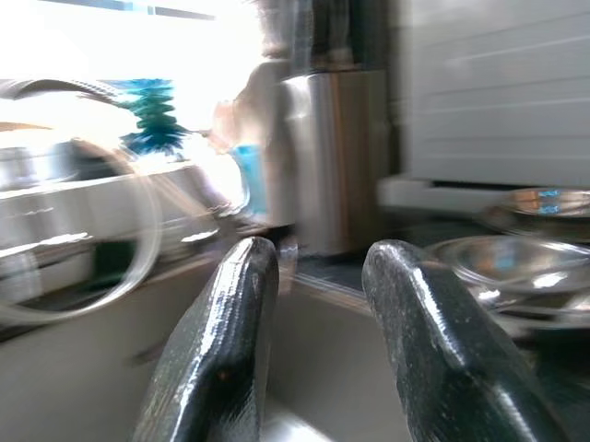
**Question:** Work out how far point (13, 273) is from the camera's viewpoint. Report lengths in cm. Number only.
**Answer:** 38.1

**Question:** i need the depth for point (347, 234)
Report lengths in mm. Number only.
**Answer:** 476

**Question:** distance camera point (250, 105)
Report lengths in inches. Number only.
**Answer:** 19.7

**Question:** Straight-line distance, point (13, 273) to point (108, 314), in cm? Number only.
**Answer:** 11.3

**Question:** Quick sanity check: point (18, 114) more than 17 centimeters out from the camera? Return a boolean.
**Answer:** True

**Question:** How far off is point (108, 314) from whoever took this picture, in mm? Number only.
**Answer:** 454

